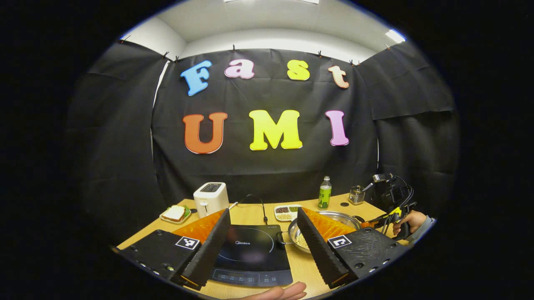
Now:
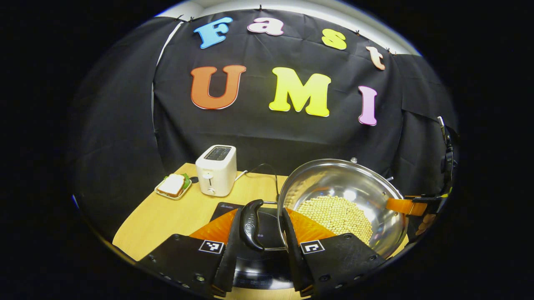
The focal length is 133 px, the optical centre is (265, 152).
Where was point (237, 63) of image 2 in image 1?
[220, 110]
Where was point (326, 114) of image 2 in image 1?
[300, 145]
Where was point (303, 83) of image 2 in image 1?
[276, 122]
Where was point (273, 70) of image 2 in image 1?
[250, 114]
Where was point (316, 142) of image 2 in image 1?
[295, 171]
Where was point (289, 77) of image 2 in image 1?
[263, 119]
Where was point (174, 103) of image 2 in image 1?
[171, 147]
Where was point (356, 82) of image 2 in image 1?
[323, 108]
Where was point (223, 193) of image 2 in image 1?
hidden
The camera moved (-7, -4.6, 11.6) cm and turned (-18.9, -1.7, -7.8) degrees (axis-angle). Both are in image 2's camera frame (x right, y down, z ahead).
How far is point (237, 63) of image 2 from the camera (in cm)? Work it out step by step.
Match in image 1: (220, 110)
Lens distortion: too large to triangulate
Depth by eye ≈ 56.0 cm
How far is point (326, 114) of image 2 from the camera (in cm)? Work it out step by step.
Match in image 1: (300, 145)
Lens distortion: too large to triangulate
Depth by eye ≈ 67.0 cm
